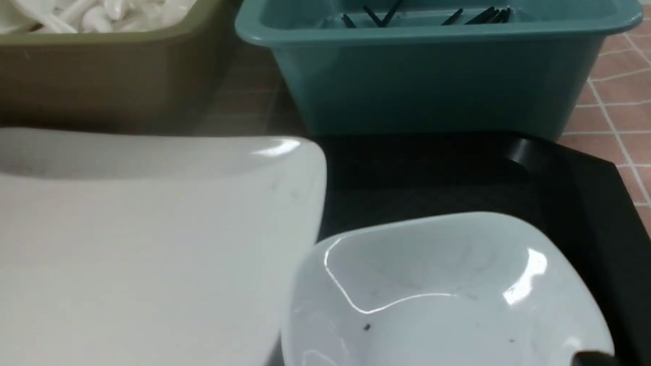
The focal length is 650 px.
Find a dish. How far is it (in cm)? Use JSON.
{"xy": [444, 319], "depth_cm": 30.9}
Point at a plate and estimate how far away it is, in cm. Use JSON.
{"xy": [132, 238], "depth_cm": 36.1}
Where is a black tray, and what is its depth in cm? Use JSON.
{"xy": [402, 177], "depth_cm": 40.4}
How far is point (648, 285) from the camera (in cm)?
29.0
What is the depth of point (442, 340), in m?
0.299
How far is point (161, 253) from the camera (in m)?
0.351
